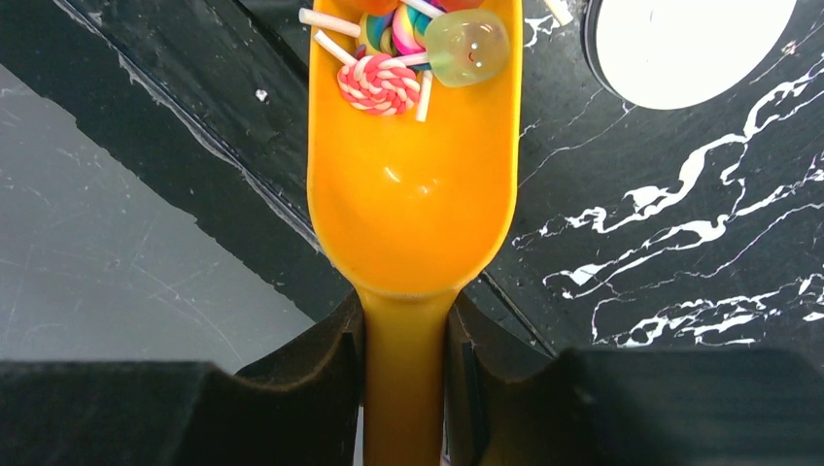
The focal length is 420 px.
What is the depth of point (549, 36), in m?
0.199
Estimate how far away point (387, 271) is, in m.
0.115
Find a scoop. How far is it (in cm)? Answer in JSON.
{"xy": [410, 183], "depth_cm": 13.2}
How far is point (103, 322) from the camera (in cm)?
32.1
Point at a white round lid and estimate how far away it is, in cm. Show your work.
Location: (679, 48)
Edge pixels: (597, 54), (766, 54)
Apparent span = 766 - 597 = 169 px
Real span ≈ 7.5 cm
Distance = focal length * real span / apparent span = 420 * 7.5 / 169 = 18.6 cm
